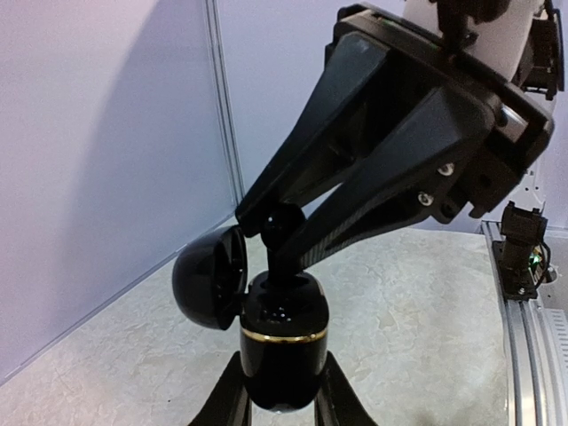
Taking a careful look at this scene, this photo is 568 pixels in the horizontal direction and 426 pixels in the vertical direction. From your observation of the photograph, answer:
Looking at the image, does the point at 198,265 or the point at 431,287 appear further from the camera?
the point at 431,287

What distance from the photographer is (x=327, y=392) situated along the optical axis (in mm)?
69

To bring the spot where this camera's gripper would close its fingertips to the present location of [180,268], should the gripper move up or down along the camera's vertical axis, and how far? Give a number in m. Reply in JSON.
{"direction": "up", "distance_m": 0.037}

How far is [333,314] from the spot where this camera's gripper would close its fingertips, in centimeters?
40.1

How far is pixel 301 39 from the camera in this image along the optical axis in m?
0.704

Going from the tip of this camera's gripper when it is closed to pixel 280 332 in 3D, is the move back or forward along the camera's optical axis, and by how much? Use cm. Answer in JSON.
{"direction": "back", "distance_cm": 2.6}

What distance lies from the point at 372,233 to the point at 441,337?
1.235 feet

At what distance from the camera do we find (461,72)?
0.274ft

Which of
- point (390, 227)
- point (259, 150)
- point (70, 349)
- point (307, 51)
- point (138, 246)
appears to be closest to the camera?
point (390, 227)

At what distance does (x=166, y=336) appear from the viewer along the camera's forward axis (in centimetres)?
45.2

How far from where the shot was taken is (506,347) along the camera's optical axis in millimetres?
321

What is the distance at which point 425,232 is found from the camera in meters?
0.665

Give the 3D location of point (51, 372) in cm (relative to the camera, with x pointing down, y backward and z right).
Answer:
(27.8, -35.8, -39.2)

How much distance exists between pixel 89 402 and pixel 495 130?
1.718 feet

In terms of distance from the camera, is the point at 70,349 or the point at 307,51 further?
the point at 307,51

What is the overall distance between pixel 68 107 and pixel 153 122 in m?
0.228

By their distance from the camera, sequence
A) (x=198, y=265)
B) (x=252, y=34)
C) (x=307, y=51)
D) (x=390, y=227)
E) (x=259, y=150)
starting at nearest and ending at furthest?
1. (x=198, y=265)
2. (x=390, y=227)
3. (x=307, y=51)
4. (x=252, y=34)
5. (x=259, y=150)

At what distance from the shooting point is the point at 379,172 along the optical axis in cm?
8.1

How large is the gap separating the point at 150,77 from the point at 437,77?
0.720m

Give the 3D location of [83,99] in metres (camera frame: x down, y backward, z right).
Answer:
(-0.220, -0.495, -0.400)

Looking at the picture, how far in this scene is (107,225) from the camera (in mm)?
577

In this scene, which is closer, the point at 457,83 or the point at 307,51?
the point at 457,83

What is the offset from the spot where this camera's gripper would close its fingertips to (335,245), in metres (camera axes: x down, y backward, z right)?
(-0.041, -0.006, 0.017)

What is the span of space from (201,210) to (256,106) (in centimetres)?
34.3

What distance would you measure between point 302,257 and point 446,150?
0.052m

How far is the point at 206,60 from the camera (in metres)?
0.802

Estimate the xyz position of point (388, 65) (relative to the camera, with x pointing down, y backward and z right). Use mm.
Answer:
(-50, -93, 37)
